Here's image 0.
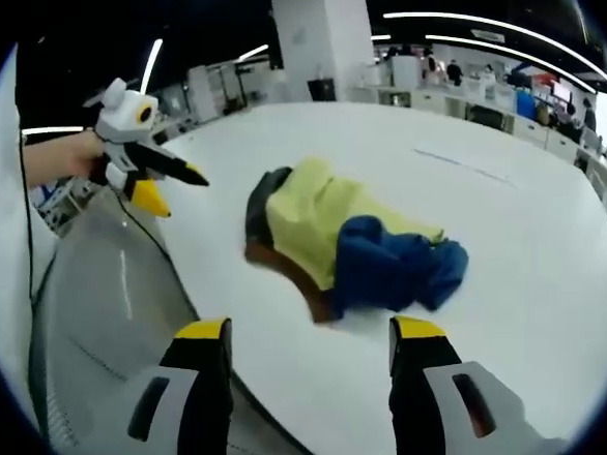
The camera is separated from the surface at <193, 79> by 488.1 cm.
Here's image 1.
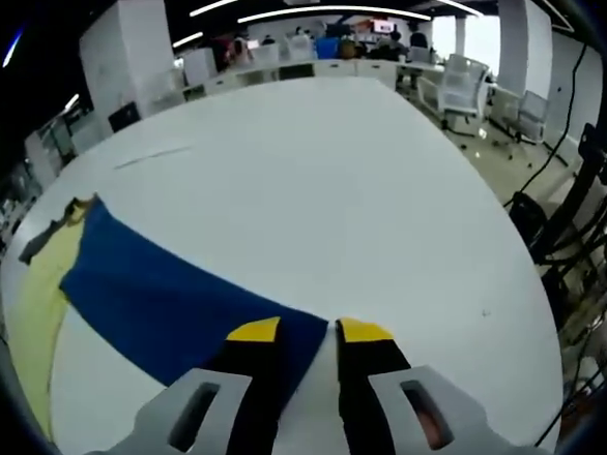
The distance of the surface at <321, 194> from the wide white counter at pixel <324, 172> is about 3.9 cm.
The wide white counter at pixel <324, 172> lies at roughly 23.7 cm from the camera.
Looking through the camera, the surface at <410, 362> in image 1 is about 9.9 cm away.
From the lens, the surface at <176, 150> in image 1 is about 36.6 cm away.
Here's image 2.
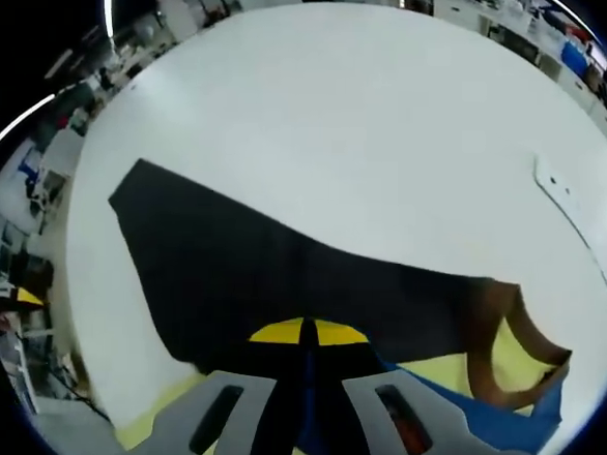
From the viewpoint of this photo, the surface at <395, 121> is 18.5 cm away.
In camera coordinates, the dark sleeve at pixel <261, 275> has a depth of 14.8 cm.
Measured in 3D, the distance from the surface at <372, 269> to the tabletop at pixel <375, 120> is 14.8 cm.
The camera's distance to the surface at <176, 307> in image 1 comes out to 13.7 cm.
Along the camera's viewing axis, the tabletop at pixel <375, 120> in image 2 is 19.0 cm out.
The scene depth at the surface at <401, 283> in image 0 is 17.6 cm.
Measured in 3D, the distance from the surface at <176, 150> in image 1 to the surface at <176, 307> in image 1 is 35.0 cm.
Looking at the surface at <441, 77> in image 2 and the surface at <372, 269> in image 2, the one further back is the surface at <441, 77> in image 2.
